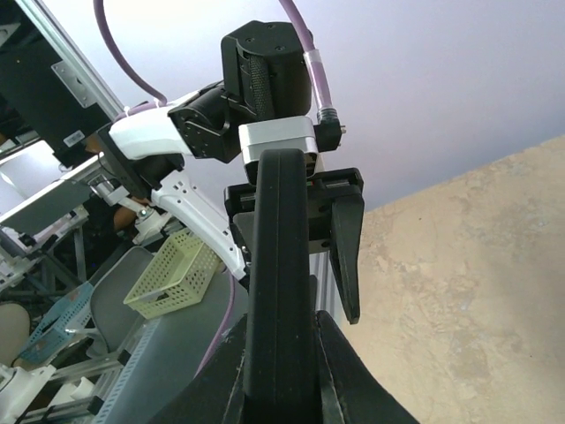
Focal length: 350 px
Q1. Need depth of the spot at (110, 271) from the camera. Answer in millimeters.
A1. 1021mm

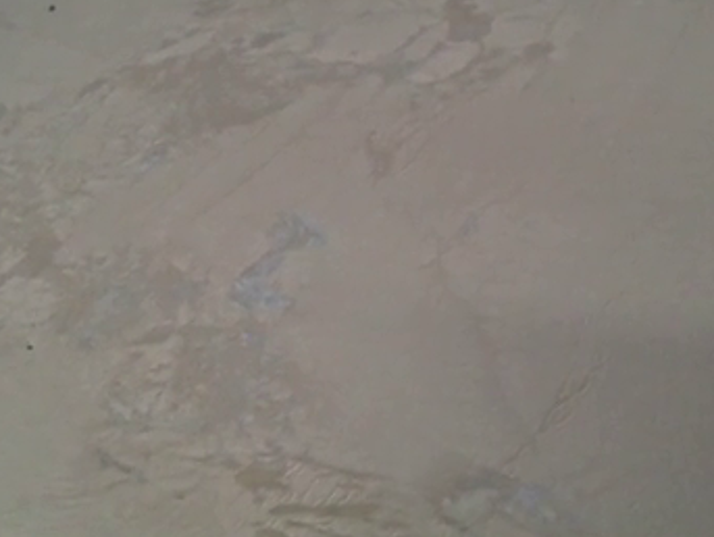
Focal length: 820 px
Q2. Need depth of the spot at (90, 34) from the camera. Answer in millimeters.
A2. 554mm

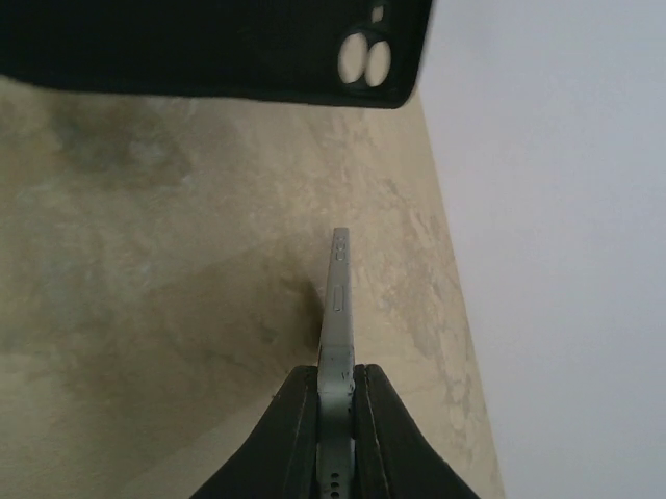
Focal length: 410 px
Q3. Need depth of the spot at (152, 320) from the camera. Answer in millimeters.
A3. 137mm

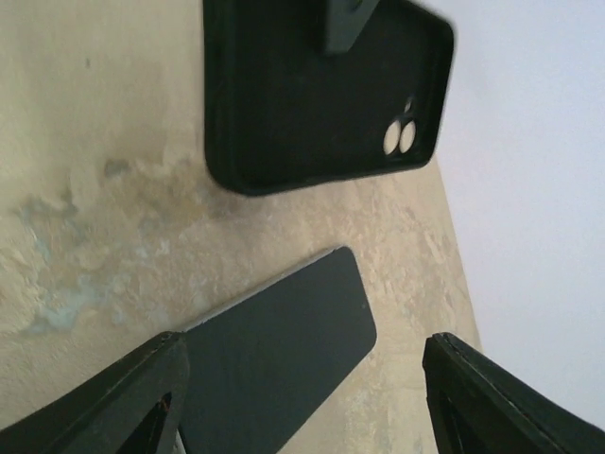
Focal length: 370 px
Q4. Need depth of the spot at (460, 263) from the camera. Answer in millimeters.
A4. 457mm

